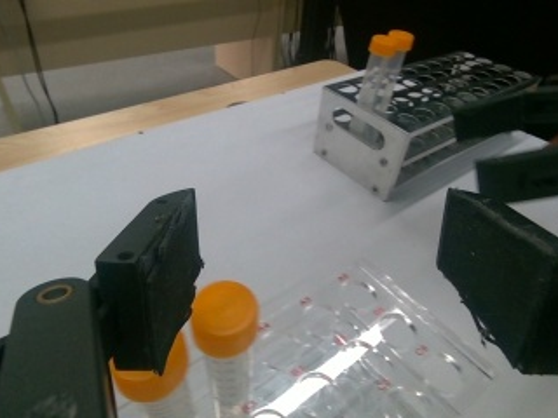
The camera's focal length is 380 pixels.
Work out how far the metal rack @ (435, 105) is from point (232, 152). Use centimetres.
The distance is about 20.0 centimetres.
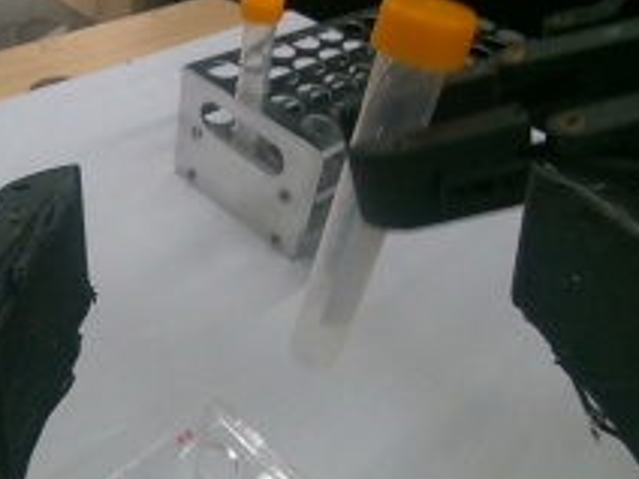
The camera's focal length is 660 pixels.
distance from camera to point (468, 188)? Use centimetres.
Roughly 15.1 centimetres.
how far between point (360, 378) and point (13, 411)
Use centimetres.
Estimated: 24.8 centimetres.
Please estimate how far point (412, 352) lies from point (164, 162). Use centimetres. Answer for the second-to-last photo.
About 29.0 centimetres, straight-line.
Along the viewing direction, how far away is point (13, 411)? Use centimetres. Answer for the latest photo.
It's roughly 7.5 centimetres from the lens.
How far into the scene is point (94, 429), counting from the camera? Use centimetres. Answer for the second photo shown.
Roughly 26.4 centimetres.
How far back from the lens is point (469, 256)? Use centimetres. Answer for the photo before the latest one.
Roughly 9.1 centimetres.
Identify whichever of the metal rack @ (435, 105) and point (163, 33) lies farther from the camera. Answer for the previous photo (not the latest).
The more distant is point (163, 33).
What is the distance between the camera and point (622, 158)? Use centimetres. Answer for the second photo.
Approximately 14.0 centimetres.
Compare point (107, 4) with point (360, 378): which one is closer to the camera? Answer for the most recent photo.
Should be point (360, 378).
